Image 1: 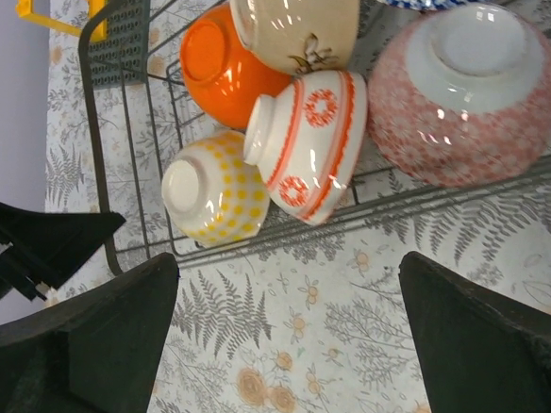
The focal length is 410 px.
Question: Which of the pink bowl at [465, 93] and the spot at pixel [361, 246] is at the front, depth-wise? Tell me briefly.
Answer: the pink bowl at [465, 93]

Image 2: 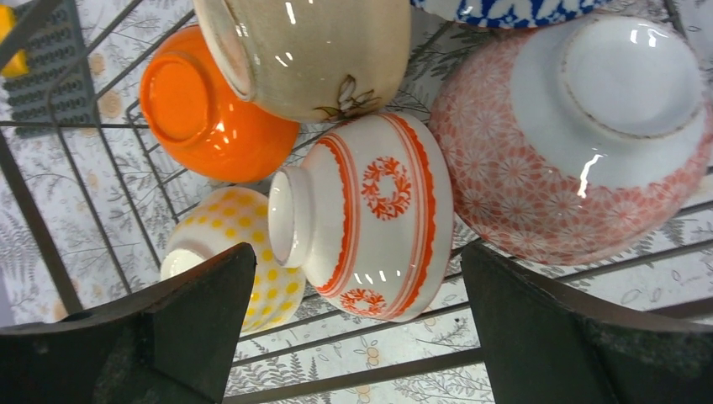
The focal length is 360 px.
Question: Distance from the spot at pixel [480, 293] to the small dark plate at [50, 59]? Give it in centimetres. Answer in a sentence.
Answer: I get 45.3 centimeters.

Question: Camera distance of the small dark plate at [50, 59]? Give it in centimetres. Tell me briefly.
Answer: Depth: 35.7 centimeters.

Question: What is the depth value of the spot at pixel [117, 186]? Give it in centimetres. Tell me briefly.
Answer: About 37.2 centimeters from the camera.

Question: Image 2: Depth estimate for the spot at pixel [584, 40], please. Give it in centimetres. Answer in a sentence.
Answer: It's roughly 12.2 centimeters from the lens.

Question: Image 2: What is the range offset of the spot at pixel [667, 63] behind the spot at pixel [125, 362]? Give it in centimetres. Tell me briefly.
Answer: Approximately 5.1 centimeters.

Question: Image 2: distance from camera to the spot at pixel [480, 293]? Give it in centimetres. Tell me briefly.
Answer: Approximately 12.8 centimeters.

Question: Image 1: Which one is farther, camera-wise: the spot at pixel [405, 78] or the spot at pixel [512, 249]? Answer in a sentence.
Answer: The spot at pixel [512, 249], it's more distant.

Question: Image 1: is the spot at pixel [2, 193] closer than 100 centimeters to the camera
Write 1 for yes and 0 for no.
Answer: 1

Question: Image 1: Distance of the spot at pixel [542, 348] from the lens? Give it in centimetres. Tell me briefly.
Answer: Close to 6.4 centimeters.

